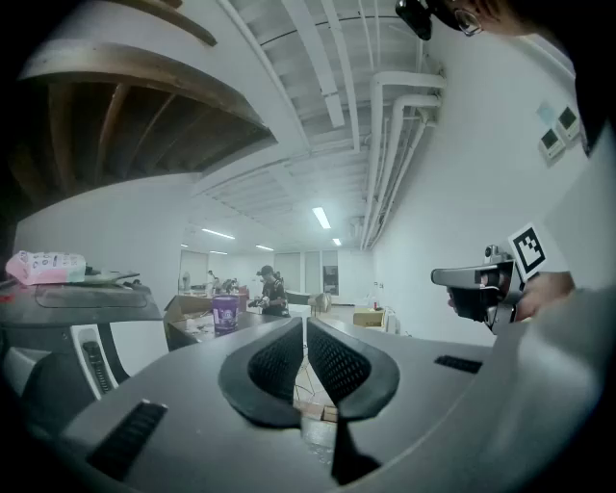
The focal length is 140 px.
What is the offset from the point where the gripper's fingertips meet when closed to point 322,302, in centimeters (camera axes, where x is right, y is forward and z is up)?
(70.1, 477.6, -187.8)

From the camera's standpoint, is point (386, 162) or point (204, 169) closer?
point (386, 162)

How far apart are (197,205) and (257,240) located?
2.380 meters

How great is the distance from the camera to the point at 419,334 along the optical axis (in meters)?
1.270

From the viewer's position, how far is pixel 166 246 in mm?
1321

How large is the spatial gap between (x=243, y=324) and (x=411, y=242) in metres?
2.103

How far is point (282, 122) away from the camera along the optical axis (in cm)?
96.5

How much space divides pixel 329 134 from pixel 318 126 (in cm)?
14.9

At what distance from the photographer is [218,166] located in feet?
4.881

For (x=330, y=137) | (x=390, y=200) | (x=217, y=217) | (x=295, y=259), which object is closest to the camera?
(x=330, y=137)

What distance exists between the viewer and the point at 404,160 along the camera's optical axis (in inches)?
46.95

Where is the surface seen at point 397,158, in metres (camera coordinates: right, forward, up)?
(1.152, 1.428, 1.095)

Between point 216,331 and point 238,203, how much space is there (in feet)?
8.932

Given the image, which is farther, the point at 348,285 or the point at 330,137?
the point at 348,285

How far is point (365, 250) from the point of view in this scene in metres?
4.815

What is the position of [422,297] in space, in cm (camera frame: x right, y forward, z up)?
(136.8, 134.6, -56.5)

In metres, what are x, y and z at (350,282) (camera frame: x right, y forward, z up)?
(1.674, 4.843, -1.212)

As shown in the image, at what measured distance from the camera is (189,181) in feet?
4.916

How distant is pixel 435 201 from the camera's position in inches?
39.75

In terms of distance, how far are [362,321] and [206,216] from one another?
4268mm

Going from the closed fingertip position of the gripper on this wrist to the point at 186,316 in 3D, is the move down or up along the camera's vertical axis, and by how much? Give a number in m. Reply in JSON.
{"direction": "down", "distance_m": 0.522}

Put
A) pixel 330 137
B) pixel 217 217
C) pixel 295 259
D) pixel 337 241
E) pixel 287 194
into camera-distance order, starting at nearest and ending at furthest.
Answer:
1. pixel 330 137
2. pixel 287 194
3. pixel 217 217
4. pixel 337 241
5. pixel 295 259

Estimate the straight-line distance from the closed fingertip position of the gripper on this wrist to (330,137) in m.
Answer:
1.532

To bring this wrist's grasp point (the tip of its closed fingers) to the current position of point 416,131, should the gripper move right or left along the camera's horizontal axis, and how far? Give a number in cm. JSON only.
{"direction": "right", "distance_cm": 90.4}

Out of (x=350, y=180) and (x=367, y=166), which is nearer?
(x=367, y=166)

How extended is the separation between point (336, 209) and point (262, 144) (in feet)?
7.176

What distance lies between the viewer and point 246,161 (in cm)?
139.9
